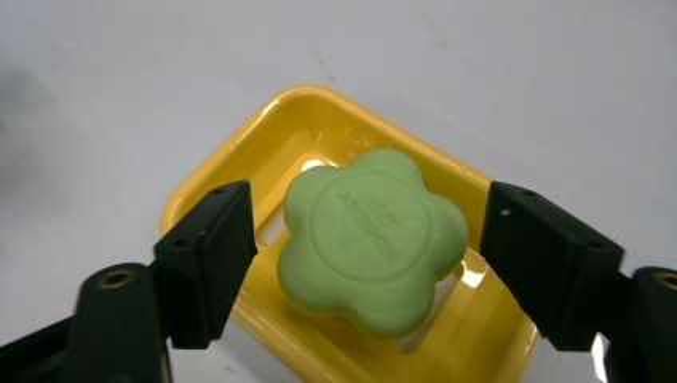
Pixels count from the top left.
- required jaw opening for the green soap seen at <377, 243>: 5.8cm.
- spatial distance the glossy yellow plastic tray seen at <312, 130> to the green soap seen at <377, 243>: 7.4cm.
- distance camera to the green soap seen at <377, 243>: 10.9cm.
